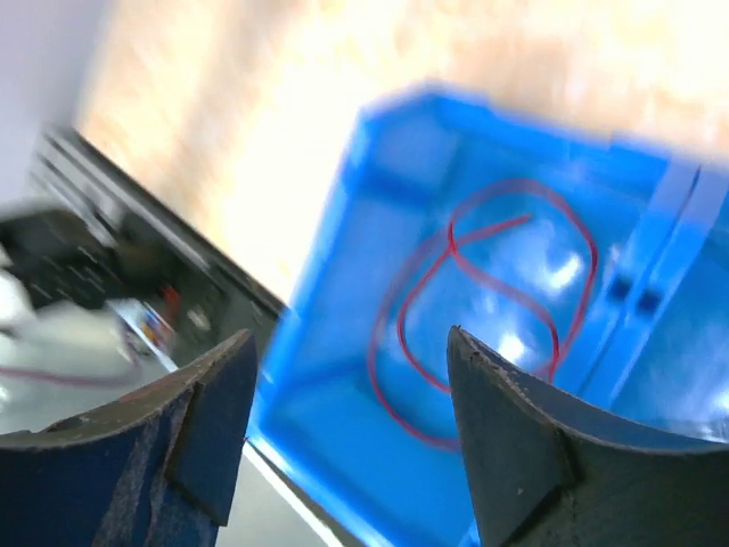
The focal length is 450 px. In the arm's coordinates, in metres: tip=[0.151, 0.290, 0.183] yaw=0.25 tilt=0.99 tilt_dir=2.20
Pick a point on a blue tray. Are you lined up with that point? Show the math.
Blue tray: pixel (436, 145)
Where the gripper would land if lowered straight down: (483, 310)
Error right in the picture: about -0.022 m
Error up in the picture: about 0.108 m
Picture right, in the arm's axes = (cos(yaw), sin(yaw)) = (cos(0.25), sin(0.25)) = (0.969, 0.247)
Picture up, in the arm's axes = (-sin(yaw), cos(yaw)) = (-0.247, 0.969)
Move = error right * picture right + error up * picture up = -0.022 * (0.969, 0.247) + 0.108 * (-0.247, 0.969) = (-0.048, 0.099) m
Goal = tip + move = (0.151, 0.290) + (-0.048, 0.099) = (0.103, 0.389) m
Distance to move = sqrt((-0.048)^2 + 0.099^2) = 0.110 m
Lined up (within 0.02 m)? 0.110 >= 0.02, so no
